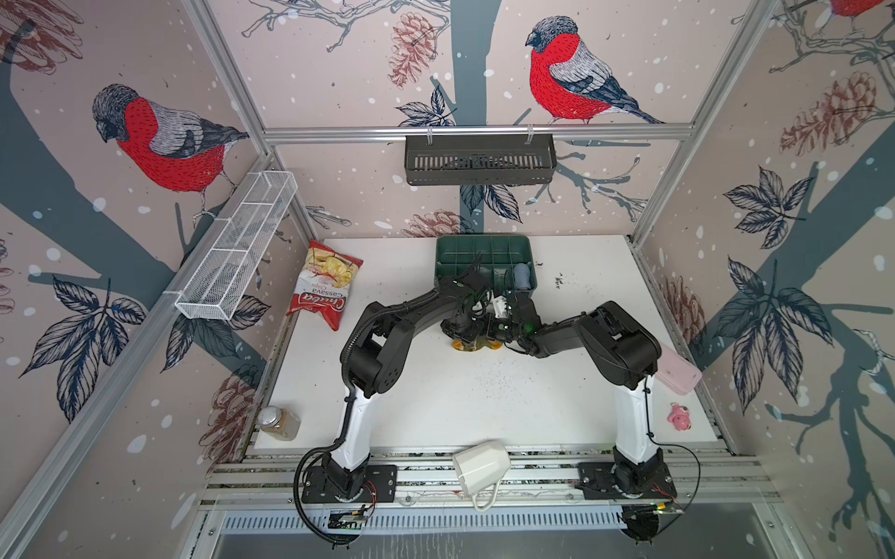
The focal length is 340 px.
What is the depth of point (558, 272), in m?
1.128
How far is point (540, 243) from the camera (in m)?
1.226
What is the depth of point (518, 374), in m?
0.909
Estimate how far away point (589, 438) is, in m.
0.818
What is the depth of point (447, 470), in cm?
77.2
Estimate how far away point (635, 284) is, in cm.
110.9
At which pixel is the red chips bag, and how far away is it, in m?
(327, 274), 1.052 m
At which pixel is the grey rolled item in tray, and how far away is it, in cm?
(521, 273), 104.0 cm
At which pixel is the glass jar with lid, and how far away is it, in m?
(283, 425), 0.762 m
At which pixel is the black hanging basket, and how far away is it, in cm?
(429, 162), 94.7 cm
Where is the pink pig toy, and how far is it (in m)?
(679, 416), 0.819 m
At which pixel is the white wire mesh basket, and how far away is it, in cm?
(212, 289), 70.6 cm
